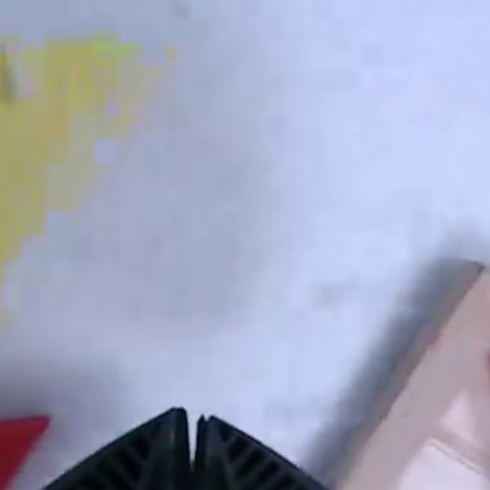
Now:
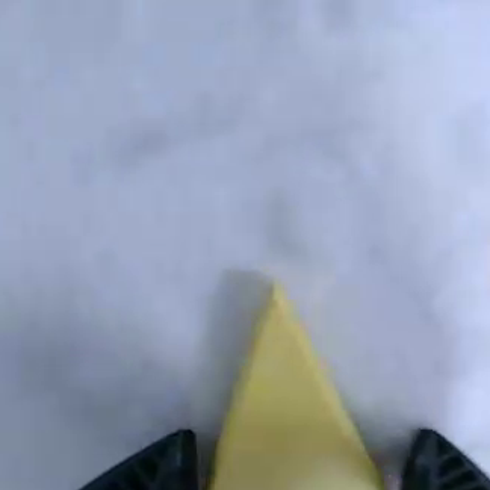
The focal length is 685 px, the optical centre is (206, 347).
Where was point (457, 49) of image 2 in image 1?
out of view
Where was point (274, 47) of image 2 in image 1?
out of view
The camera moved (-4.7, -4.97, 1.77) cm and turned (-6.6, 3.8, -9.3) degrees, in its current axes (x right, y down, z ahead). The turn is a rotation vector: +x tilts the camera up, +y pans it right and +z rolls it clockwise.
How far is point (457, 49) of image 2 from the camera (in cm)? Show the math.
In image 1: out of view, so can't triangulate
Depth ≈ 11.3 cm
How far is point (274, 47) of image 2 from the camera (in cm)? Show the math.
In image 1: out of view, so can't triangulate
Depth ≈ 11.3 cm
